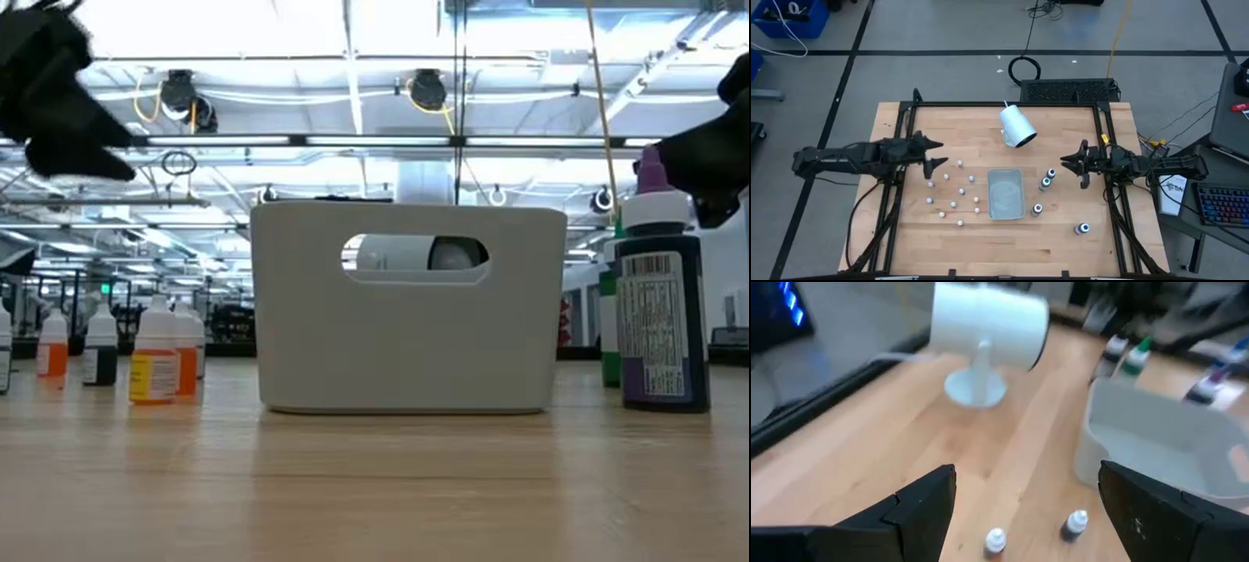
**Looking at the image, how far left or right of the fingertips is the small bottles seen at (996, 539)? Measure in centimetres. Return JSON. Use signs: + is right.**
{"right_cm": -1.6}

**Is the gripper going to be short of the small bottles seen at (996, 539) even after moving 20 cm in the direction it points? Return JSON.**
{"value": false}

